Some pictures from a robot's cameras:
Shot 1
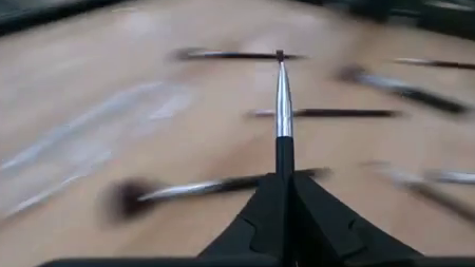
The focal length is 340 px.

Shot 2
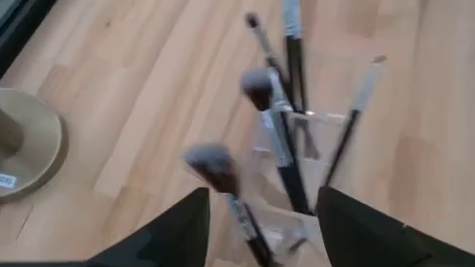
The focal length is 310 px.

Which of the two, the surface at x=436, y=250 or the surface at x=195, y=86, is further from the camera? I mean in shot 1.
surface at x=195, y=86

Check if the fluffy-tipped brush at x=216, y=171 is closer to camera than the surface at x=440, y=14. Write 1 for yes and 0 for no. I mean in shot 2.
1

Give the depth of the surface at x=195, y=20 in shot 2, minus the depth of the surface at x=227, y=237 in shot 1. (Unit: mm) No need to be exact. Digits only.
271

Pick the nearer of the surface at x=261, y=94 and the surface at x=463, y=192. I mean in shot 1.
surface at x=463, y=192

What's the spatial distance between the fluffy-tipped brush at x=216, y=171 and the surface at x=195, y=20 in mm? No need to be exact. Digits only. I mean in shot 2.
240

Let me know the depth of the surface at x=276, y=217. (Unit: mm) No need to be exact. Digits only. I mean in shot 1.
74

